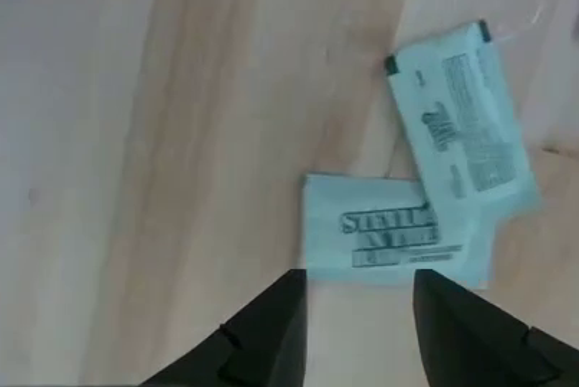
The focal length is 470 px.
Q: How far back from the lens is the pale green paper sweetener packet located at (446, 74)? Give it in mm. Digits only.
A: 149
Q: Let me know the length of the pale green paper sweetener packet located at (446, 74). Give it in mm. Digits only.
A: 60
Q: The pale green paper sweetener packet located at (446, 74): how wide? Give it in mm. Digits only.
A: 34
